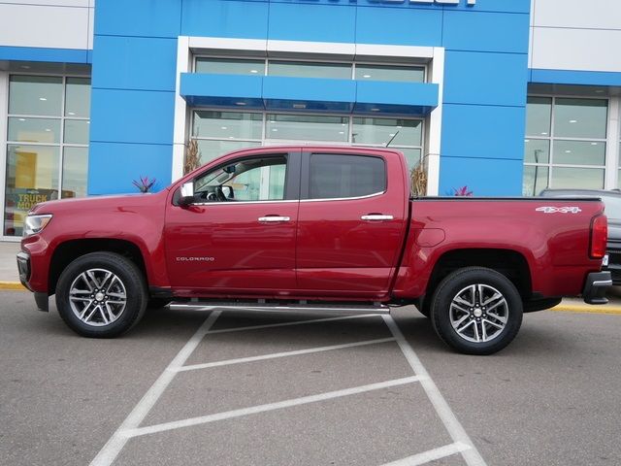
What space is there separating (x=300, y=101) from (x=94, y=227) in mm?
9028

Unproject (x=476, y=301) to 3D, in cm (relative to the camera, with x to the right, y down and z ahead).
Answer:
(161, 66, 556)

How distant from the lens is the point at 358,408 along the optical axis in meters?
4.10

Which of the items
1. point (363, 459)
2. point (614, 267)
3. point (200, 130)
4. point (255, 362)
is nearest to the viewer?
point (363, 459)

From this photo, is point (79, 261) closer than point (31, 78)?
Yes

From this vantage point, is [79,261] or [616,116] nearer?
[79,261]

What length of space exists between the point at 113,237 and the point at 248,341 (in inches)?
68.0

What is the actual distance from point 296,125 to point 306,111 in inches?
18.6

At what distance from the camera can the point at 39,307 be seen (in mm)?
5840

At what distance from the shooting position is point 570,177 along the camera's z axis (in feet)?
54.9

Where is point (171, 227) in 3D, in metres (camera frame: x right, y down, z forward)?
(-1.37, -0.05, 5.64)

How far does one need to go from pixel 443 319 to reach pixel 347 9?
10.8 meters

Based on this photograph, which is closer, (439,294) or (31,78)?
(439,294)

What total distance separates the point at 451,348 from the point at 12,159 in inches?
583

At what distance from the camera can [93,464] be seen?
10.3ft

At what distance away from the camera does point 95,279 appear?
5.73 metres

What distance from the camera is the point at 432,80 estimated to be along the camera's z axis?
46.7ft

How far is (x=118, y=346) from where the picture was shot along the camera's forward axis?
563 cm

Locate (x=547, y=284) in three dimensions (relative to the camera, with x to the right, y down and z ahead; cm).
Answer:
(226, 49, 547)

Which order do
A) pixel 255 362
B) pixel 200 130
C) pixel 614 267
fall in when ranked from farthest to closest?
pixel 200 130 → pixel 614 267 → pixel 255 362

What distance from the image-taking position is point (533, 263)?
5430mm

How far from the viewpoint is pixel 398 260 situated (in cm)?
560

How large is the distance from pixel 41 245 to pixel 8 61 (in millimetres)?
11471
